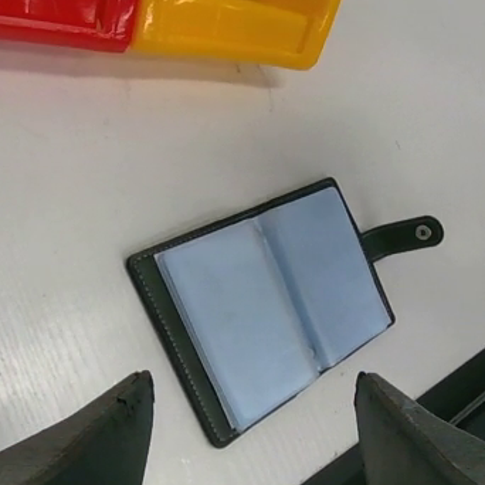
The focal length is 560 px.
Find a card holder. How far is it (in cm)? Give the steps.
Position in the image: (263, 297)
Opposite edges: (263, 204), (338, 361)
Size in pixels = sqrt((338 - 263)**2 + (361 - 204)**2) = 174 px
Actual size ~ 9.8 cm
Distance from the camera = focal length * actual size / size in pixels = 560 * 9.8 / 174 = 31.5 cm
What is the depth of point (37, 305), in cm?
23.1
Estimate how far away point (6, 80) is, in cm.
23.8
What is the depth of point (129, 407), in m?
0.12
